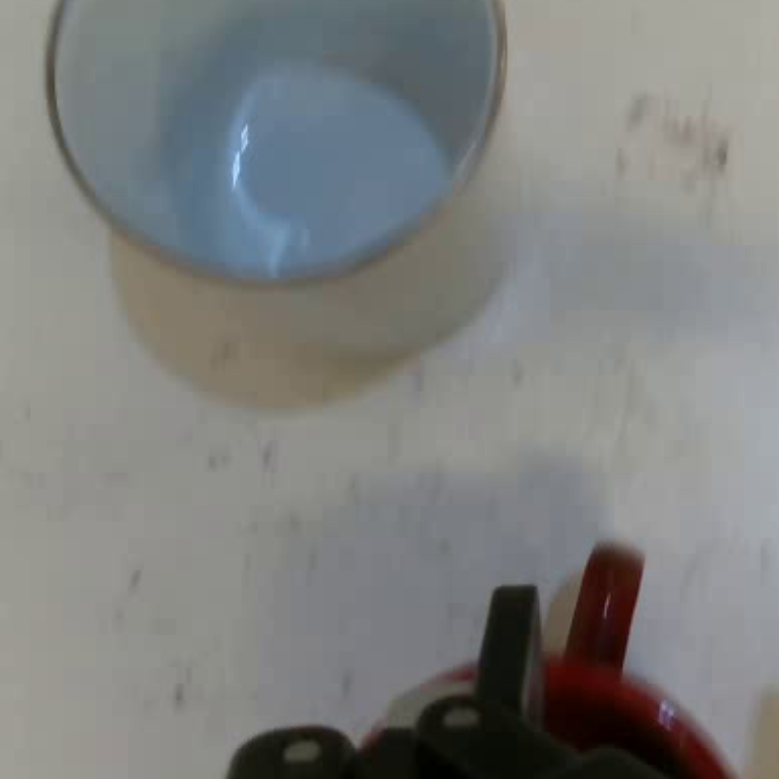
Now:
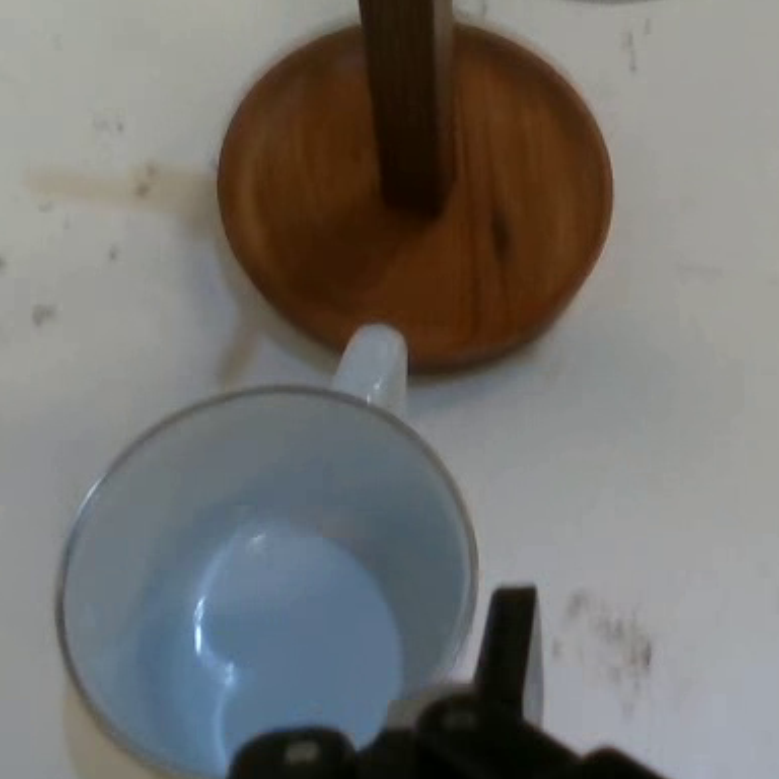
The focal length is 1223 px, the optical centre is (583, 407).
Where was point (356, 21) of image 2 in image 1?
out of view
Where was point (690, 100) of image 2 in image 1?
out of view
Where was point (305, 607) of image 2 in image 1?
[344, 147]
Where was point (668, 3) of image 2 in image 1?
out of view
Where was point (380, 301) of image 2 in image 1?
out of view
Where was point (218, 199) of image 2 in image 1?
out of view
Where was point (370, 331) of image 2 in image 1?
out of view
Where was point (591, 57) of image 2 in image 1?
out of view
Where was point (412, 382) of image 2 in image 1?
out of view
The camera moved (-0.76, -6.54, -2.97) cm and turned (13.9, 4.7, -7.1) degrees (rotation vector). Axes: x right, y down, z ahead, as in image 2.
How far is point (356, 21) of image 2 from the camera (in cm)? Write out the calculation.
Match in image 1: out of view, so can't triangulate
Depth ≈ 51.8 cm
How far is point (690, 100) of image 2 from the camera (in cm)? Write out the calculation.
Match in image 1: out of view, so can't triangulate
Depth ≈ 51.3 cm
